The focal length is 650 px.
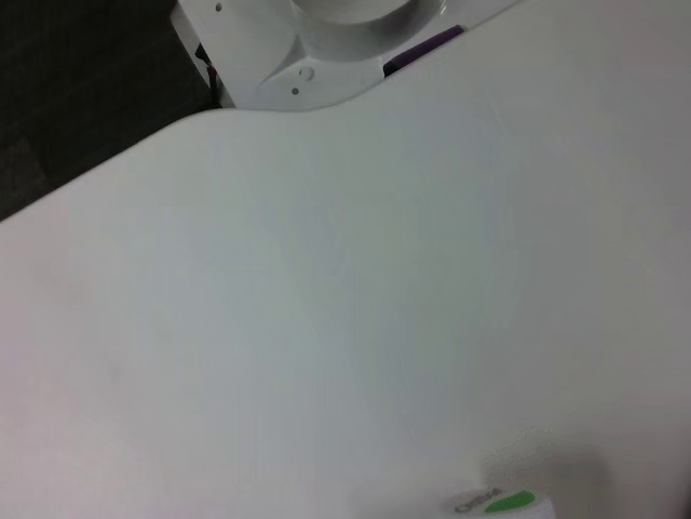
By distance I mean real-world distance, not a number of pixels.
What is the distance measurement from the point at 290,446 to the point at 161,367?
0.171 ft

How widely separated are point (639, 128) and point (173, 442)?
18.8cm

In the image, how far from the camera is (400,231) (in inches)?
8.76

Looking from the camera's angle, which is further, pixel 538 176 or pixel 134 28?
pixel 134 28

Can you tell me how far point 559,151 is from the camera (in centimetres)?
22.0

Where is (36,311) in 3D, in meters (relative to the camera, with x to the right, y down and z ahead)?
(-0.112, 0.018, 0.233)

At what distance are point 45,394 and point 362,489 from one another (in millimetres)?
114

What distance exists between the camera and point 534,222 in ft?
0.716

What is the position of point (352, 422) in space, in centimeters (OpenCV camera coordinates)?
(0.0, 5.3, 21.8)

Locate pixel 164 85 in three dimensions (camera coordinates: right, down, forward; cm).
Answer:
(-29.9, -27.8, 104.6)

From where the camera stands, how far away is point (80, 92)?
105.9cm

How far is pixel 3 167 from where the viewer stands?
1.061 meters

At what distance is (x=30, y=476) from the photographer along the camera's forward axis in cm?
22.7

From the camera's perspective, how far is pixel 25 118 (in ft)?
3.498

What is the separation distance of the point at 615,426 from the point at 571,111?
104mm

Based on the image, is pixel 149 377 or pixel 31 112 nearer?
pixel 149 377

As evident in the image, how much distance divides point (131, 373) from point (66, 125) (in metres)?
0.948

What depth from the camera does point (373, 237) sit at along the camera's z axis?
0.732 feet

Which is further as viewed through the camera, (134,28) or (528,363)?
(134,28)

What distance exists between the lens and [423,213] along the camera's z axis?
0.222 meters

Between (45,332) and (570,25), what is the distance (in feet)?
0.688
